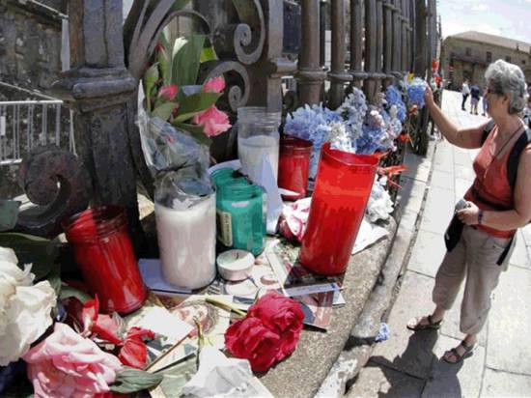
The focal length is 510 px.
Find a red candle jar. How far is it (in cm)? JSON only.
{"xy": [337, 210], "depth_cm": 83.0}
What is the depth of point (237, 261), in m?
0.826
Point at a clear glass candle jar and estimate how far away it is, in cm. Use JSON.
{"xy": [187, 242], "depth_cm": 74.5}
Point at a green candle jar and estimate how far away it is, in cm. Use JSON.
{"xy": [240, 216], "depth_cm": 83.2}
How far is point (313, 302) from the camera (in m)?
0.793
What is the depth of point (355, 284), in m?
0.855
